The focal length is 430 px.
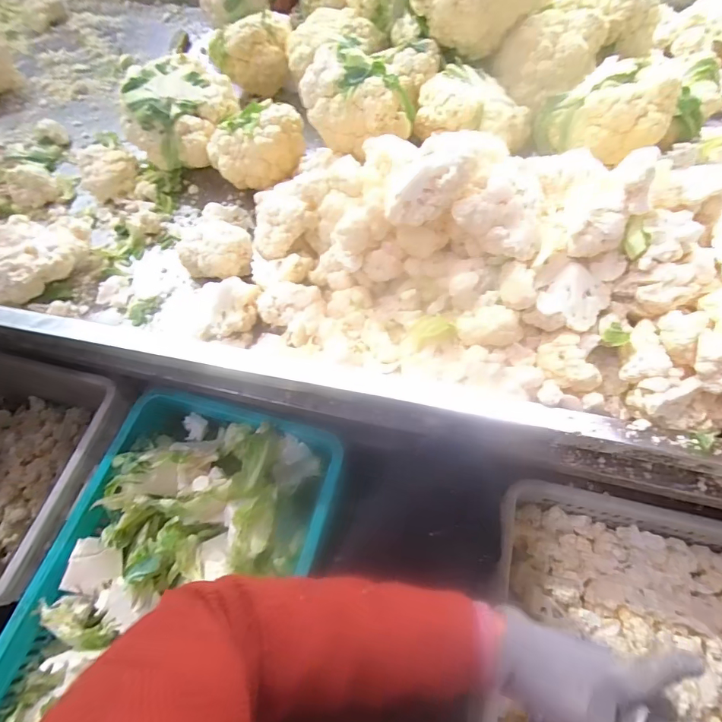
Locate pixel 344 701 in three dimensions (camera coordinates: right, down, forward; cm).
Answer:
(-1.1, 23.1, 28.8)

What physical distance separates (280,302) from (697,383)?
18.72 inches

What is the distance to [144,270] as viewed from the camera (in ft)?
2.284

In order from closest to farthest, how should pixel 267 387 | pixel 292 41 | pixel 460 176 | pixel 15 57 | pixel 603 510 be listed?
pixel 460 176 → pixel 267 387 → pixel 603 510 → pixel 292 41 → pixel 15 57

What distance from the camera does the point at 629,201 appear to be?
0.432 m

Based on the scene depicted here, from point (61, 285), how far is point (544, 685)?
2.577 feet

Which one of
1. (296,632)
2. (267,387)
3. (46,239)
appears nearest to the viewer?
(296,632)

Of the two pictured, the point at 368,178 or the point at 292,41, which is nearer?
the point at 368,178

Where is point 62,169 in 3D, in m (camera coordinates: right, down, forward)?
(-0.593, -0.381, 0.845)

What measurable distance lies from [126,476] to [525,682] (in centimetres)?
56.5

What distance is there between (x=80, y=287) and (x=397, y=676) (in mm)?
690

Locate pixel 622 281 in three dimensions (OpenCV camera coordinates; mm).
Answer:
(289, -88, 471)

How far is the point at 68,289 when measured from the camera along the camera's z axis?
2.199 feet

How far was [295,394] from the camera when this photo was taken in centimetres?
55.0

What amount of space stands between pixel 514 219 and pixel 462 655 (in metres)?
0.403

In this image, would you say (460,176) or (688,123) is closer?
(460,176)

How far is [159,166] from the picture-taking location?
2.460 ft

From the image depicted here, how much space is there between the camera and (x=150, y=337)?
0.579m

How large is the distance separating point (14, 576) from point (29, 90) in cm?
102.6

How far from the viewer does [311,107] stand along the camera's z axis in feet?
2.050

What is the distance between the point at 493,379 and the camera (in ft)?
1.602

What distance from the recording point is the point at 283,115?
2.219ft

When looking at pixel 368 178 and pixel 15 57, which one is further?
pixel 15 57
